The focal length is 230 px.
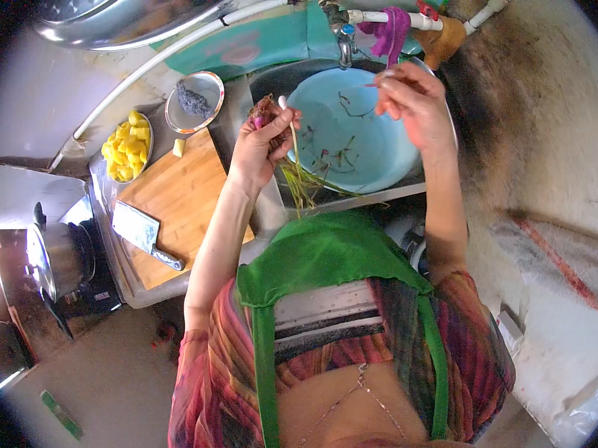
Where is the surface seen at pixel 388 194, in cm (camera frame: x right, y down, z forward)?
(17.9, -5.9, 43.4)

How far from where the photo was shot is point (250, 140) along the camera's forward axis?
269 millimetres

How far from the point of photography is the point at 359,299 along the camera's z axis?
0.198 meters

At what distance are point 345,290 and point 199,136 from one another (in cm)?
45.5

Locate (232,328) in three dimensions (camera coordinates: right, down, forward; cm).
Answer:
(-6.6, 10.2, 20.0)

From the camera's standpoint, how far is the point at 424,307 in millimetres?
188

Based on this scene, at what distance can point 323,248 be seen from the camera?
29.0cm

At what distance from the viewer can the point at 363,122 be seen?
1.932 ft

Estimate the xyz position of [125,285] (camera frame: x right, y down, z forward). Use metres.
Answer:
(-0.556, 0.192, 0.557)

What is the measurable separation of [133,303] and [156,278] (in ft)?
0.656

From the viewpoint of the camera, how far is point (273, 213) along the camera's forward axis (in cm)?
49.3

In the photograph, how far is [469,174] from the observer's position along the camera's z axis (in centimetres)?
54.8

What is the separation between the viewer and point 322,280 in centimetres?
22.0

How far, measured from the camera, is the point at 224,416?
0.142 metres
